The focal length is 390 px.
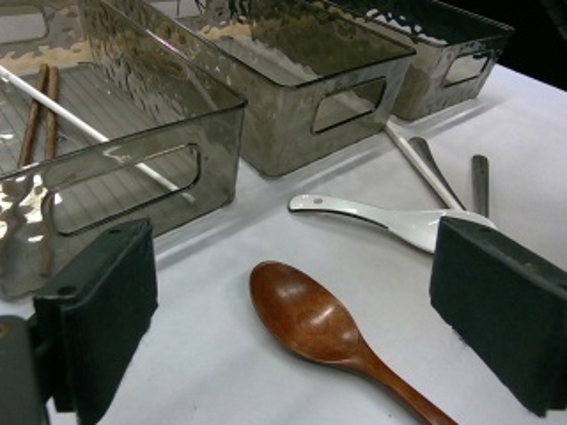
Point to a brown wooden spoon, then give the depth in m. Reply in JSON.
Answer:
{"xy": [314, 319], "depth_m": 0.193}

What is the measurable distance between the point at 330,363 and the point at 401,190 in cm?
17.0

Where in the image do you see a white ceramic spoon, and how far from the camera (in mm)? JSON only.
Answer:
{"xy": [383, 216], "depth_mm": 264}

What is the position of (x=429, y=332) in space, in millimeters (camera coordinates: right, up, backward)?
(81, -67, -217)

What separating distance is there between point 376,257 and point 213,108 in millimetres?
143

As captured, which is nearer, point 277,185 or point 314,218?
point 314,218

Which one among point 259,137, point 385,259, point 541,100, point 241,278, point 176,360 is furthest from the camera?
point 541,100

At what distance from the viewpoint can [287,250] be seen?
246 millimetres

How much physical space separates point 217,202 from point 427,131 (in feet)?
0.78

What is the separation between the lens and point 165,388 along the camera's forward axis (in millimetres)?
172

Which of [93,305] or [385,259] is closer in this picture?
[93,305]

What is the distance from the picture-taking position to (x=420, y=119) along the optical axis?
39.9 cm

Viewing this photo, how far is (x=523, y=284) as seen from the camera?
0.07 metres

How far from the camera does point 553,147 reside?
0.40 metres

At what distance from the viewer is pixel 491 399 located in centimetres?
19.4

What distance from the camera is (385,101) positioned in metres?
0.34

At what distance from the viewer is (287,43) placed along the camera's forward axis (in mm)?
443

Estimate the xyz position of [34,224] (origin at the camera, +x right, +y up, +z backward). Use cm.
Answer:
(-11.4, -0.5, -17.0)

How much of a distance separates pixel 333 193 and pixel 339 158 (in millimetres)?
48
